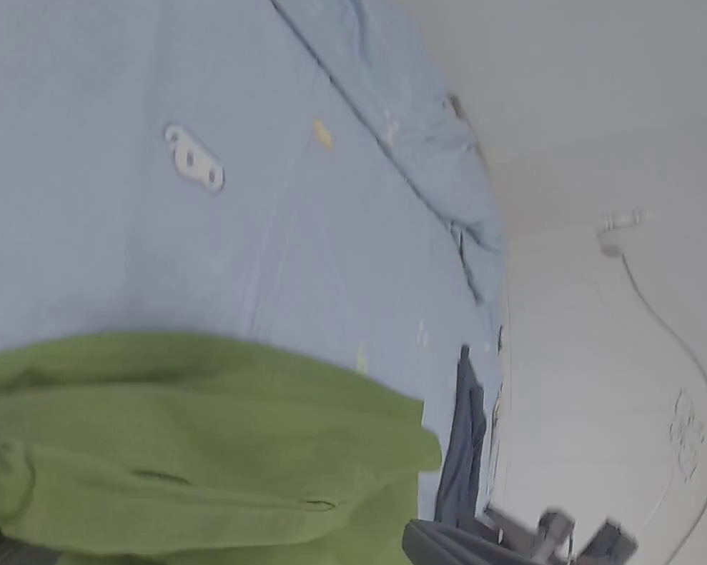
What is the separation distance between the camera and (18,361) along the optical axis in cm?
9.9

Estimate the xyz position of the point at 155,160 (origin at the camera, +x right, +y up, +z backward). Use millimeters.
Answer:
(-109, 75, -190)

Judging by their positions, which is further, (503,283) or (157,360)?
(503,283)

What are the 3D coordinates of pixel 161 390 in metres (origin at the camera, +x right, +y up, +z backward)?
(-0.083, -0.047, -0.142)

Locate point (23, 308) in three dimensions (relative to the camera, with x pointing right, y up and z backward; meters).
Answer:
(-0.133, -0.006, -0.111)

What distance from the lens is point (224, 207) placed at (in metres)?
0.234

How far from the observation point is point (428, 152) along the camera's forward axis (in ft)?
2.011

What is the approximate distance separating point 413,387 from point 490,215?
0.517 meters

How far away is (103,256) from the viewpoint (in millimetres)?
151

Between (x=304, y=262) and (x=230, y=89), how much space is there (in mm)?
150

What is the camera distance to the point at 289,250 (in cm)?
29.0

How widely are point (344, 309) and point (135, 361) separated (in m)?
0.228

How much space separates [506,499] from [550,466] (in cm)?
15.0

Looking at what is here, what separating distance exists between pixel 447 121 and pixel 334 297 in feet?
1.626

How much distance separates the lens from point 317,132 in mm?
375

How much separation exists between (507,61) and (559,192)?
1.750ft

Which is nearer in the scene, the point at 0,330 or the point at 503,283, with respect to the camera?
the point at 0,330

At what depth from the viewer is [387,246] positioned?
47.7 cm

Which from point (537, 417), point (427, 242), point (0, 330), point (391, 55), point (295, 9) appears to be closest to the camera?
point (0, 330)

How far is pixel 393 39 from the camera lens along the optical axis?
0.543 meters

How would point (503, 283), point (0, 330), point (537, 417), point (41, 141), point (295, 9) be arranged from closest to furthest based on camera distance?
point (0, 330)
point (41, 141)
point (295, 9)
point (537, 417)
point (503, 283)

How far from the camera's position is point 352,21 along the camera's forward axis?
1.488 feet

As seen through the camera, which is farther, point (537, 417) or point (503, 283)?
point (503, 283)
